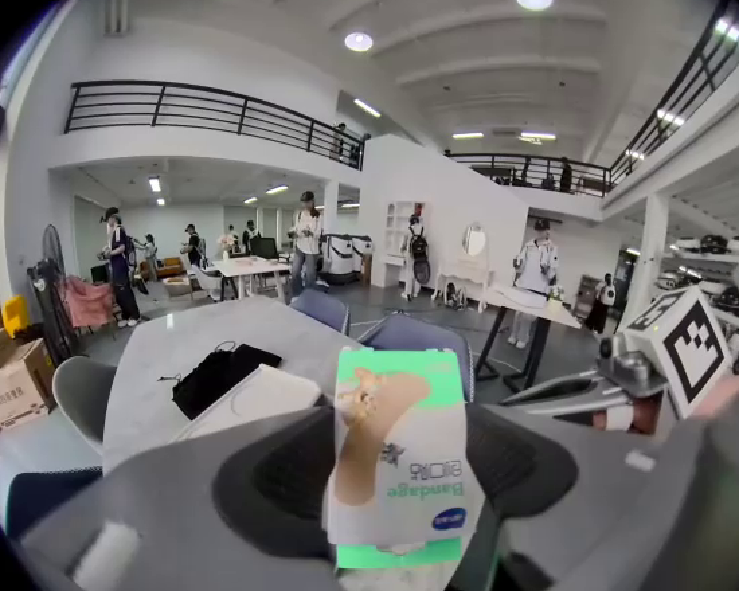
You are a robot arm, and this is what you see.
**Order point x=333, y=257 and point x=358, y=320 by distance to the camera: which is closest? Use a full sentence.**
In this photo, of point x=333, y=257 and point x=358, y=320, the one closer to the camera is point x=358, y=320.

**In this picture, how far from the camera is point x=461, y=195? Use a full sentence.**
From where the picture was taken, point x=461, y=195 is about 3.29 meters away.

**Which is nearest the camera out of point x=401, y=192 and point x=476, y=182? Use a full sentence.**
Point x=401, y=192 and point x=476, y=182 differ in depth, and the closer of them is point x=476, y=182.

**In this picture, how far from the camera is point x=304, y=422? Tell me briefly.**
Point x=304, y=422 appears at a camera distance of 0.07 meters.

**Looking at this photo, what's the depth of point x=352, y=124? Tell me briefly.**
Point x=352, y=124 lies at roughly 4.29 meters from the camera.

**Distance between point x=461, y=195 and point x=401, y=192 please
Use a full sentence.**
A straight line from point x=461, y=195 to point x=401, y=192 would be 1.21 meters long.

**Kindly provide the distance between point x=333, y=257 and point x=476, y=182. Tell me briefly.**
The distance separating point x=333, y=257 and point x=476, y=182 is roughly 3.03 meters.

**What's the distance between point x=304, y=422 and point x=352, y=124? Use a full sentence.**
The vector from point x=304, y=422 to point x=352, y=124 has a length of 6.03 meters.

